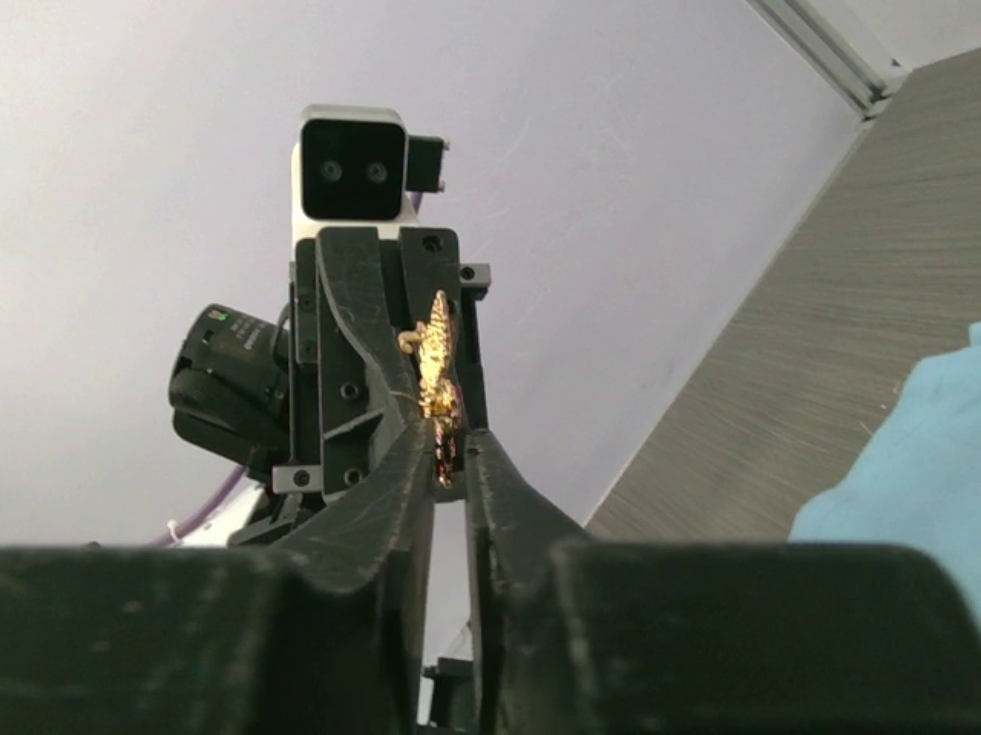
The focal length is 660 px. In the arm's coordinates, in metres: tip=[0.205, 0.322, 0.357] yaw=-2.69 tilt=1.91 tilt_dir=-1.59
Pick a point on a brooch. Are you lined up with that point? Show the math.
Brooch: pixel (437, 368)
Going straight down, the gripper lands: below the image
Gap right in the image ~ 0.005 m
Gap up in the image ~ 0.027 m
Image right, in the arm's axes = (cos(yaw), sin(yaw)) = (cos(-2.69), sin(-2.69)) = (-0.900, -0.436)
Image up, in the arm's axes = (-sin(yaw), cos(yaw)) = (0.436, -0.900)
Move = gap right * image right + gap up * image up = 0.005 * (-0.900, -0.436) + 0.027 * (0.436, -0.900) = (0.007, -0.026) m
New position = tip + move = (0.205, 0.322) + (0.007, -0.026) = (0.212, 0.296) m
Length of the move = sqrt(0.007**2 + (-0.026)**2) = 0.027 m
Lined up (within 0.02 m)? 0.027 >= 0.02, so no
